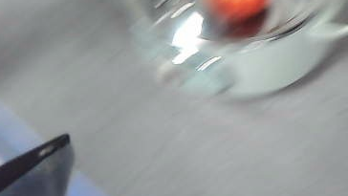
fingertip-to-pot at 280,69 lateral offset ... 5.8 cm to the right
distance camera to the pot at 280,69 ... 45.0 cm
